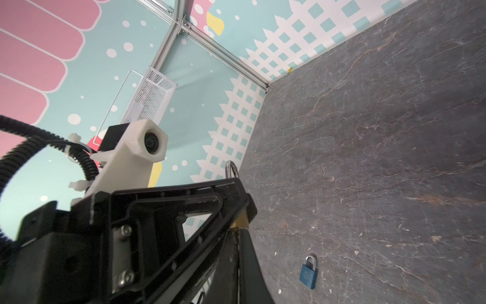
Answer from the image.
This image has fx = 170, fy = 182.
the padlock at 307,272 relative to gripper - Right 0.117 m, then down 0.217 m, then forward 0.101 m.
